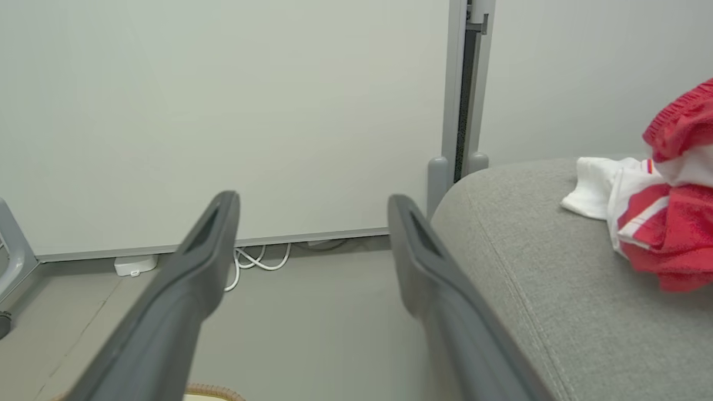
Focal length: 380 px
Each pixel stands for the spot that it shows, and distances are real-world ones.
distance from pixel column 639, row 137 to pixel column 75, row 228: 47.7 inches.
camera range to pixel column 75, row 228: 30.9 inches.
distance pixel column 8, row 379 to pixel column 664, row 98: 52.7 inches.
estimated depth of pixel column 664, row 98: 29.4 inches.
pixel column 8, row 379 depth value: 24.5 inches.
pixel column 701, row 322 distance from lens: 10.1 inches.
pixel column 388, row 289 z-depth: 31.6 inches.
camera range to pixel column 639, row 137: 31.1 inches.
